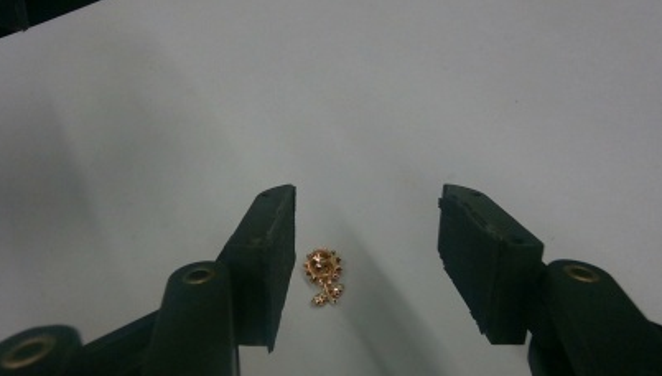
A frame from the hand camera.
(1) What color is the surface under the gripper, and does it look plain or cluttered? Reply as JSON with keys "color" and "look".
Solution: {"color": "light grey", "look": "plain"}
(2) How much distance separates the camera from pixel (638, 98)? Answer in millimetres. A rough figure will do.
Solution: 171 millimeters.
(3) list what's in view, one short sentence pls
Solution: A small gold decorative piece and the dark jaws of a gripper are in view.
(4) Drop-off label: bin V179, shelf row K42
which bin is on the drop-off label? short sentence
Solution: The label gives bin V179.
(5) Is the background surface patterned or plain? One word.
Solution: Plain
